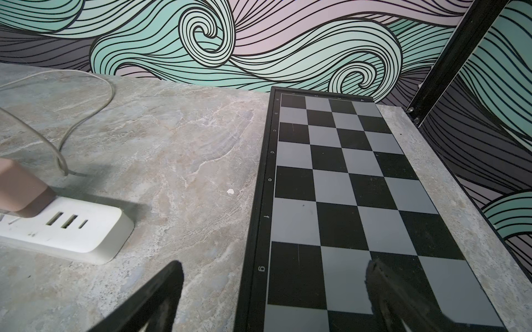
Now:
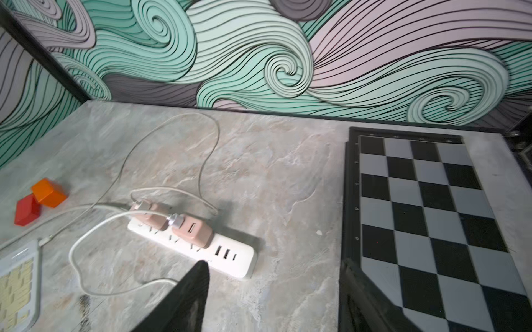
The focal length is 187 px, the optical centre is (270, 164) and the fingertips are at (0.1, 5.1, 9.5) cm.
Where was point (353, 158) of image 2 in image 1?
[273, 110]
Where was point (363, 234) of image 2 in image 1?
[277, 175]
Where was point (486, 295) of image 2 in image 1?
[404, 219]
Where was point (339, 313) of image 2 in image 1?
[240, 283]
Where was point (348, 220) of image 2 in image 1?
[263, 165]
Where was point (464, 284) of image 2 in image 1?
[383, 212]
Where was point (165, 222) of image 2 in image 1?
out of view
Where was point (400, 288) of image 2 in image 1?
[318, 225]
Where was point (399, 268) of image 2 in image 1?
[317, 205]
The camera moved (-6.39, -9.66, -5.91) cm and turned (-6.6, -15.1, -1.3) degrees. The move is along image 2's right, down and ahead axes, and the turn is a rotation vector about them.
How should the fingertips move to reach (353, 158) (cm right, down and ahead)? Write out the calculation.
Match in image 1: (273, 110)
Lens distortion: small
Corrected for the turn = (273, 110) rotated by (6.6, 15.1, 1.3) degrees = (327, 83)
Shift in y = 83 - 158 = -75 px
Pixels from centre = 83 - 164 = -81 px
Depth = (focal length · move down - pixels from centre · move ahead) / shift = (187 · (-9.66) - (-81) · (-5.91)) / (-75) = (-1806.42 - 478.71) / (-75) = -2285.13 / (-75) = 30.5 cm
Right of the camera ≈ 13.5 cm
Down from the camera ≈ -0.8 cm
Offset = (right, down, depth) - fingertips = (13.5, -0.8, 30.5) - (0.1, 5.1, 9.5) = (13.4, -5.9, 21.0) cm
Would closing now pinch that exact spot? no
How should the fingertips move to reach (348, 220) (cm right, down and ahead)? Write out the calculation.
Match in image 1: (263, 165)
Lens distortion: small
Corrected for the turn = (263, 165) rotated by (6.6, 15.1, 1.3) degrees = (313, 143)
Shift in y = 143 - 220 = -77 px
Pixels from centre = 143 - 164 = -21 px
Depth = (focal length · move down - pixels from centre · move ahead) / shift = (187 · (-9.66) - (-21) · (-5.91)) / (-77) = (-1806.42 - 124.11) / (-77) = -1930.53 / (-77) = 25.1 cm
Right of the camera ≈ 10.4 cm
Down from the camera ≈ 7.0 cm
Offset = (right, down, depth) - fingertips = (10.4, 7.0, 25.1) - (0.1, 5.1, 9.5) = (10.3, 1.9, 15.6) cm
Would closing now pinch that exact spot? no
